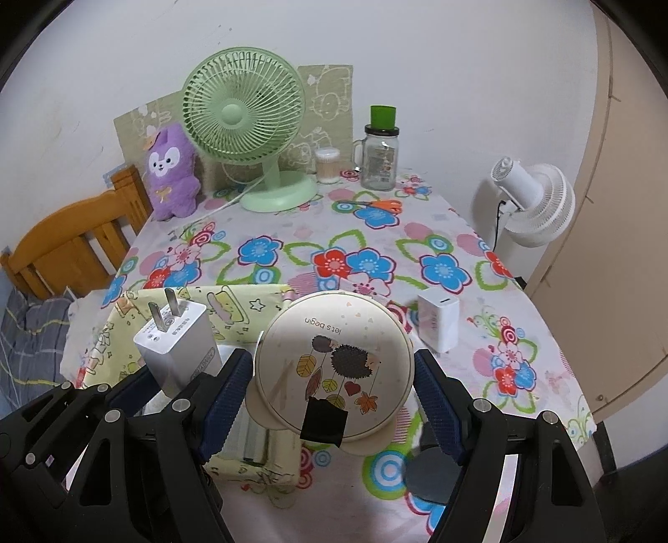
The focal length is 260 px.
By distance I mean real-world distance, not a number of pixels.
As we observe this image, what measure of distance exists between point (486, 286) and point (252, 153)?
1.409ft

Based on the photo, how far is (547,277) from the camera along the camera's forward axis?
0.991m

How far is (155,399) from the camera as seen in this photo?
0.201m

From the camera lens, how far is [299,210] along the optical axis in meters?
0.481

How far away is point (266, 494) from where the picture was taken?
6.69 inches

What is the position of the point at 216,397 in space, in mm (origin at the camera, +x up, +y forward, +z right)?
(-39, 77, -40)

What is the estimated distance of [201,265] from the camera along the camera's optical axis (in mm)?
383

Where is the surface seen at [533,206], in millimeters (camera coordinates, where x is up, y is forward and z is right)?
(231, 549, 587)

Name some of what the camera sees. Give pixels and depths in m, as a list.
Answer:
- table (292,234): 0.427 m
- round tin (334,368): 0.110 m

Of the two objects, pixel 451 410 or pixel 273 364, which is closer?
pixel 451 410

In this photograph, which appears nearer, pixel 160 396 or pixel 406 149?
pixel 160 396

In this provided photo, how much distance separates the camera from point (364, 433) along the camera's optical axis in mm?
94

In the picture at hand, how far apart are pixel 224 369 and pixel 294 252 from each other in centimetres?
31.2

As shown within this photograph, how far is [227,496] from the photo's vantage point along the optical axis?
0.165m

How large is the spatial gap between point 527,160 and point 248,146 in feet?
3.036

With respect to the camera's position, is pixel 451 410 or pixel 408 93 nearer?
pixel 451 410

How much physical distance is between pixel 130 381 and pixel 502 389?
33.1 cm

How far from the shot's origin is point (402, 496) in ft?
0.544
